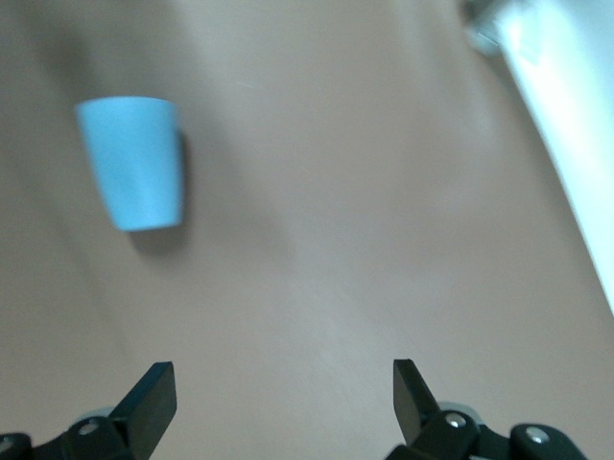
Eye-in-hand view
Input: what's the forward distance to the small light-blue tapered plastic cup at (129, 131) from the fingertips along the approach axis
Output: ~15.9 centimeters.
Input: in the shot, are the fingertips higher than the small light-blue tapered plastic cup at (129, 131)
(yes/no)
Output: No.
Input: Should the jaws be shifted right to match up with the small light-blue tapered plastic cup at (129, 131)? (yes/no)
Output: No.
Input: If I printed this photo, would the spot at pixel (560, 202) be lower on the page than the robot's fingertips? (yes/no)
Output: No.
